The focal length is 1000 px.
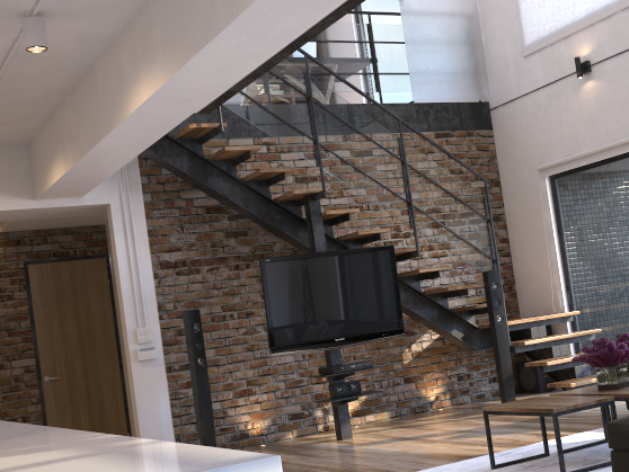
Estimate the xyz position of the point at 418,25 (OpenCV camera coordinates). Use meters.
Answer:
(1.02, -2.05, 9.77)

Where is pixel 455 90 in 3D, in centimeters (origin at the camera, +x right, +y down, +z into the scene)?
(140, -144, 986)

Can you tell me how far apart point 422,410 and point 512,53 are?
11.7 ft

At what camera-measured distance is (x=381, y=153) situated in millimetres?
8328

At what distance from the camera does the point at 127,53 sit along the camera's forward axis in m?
5.51

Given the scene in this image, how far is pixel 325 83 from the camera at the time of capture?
9.42m

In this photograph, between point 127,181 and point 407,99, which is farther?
point 407,99

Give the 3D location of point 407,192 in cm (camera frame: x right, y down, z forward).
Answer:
(78, -37, 838)

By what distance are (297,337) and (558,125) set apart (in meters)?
3.30

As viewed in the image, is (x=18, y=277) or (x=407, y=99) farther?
(x=407, y=99)

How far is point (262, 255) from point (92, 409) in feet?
7.95

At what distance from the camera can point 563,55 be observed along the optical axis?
9038 millimetres

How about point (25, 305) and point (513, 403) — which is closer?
point (513, 403)

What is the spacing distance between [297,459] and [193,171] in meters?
2.46

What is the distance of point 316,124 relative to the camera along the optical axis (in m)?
8.05

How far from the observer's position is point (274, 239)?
349 inches

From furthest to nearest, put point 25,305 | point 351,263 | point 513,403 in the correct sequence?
point 25,305 → point 351,263 → point 513,403

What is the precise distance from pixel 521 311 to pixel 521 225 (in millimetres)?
864

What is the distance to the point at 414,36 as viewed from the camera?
9.73 m

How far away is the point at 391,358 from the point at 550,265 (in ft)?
5.84

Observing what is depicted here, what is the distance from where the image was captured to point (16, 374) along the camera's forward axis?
9483 millimetres

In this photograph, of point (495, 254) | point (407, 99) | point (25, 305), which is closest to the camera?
point (495, 254)

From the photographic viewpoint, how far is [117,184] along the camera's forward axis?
834cm
